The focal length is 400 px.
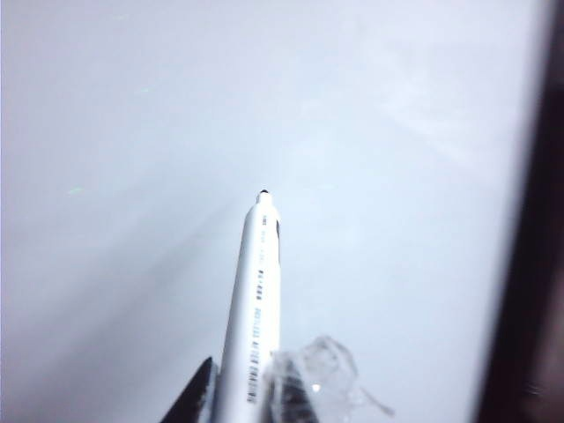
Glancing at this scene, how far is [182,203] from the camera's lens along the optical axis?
1.066 feet

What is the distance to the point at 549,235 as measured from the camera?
0.957 feet

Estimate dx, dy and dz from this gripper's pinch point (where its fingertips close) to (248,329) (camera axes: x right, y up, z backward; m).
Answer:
(-0.002, 0.005, -0.012)

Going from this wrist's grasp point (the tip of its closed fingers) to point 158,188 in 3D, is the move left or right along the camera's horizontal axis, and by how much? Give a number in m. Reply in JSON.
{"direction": "left", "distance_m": 0.095}

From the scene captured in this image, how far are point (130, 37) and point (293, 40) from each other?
0.112 m

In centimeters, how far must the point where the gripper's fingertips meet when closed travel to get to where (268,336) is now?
1.4

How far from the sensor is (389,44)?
26.3 cm

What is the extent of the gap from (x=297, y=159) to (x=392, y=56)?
0.095 metres

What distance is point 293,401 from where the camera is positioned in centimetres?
8.4

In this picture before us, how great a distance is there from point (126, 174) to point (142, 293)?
0.379 ft

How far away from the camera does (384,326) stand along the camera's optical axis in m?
0.354

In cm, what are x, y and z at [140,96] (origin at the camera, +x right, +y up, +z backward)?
(-10.7, 8.3, -29.3)

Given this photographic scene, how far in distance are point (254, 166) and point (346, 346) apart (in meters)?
0.188

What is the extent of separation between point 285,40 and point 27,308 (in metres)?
0.343

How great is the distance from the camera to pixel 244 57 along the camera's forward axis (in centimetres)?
27.5

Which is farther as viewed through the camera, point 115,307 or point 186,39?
point 115,307

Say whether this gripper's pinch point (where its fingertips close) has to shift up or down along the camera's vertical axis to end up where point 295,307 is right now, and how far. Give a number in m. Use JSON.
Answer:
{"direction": "down", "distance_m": 0.049}

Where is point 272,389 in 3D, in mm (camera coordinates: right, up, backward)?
(-3, -38, -85)

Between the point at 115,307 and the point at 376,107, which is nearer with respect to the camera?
the point at 376,107

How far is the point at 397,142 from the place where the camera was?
11.31 inches

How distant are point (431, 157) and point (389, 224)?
60 mm

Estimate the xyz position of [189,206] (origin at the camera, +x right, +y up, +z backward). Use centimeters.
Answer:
(-8.0, 0.3, -32.6)

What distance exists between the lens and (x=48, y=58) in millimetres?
289

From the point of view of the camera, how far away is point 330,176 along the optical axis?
0.303 metres
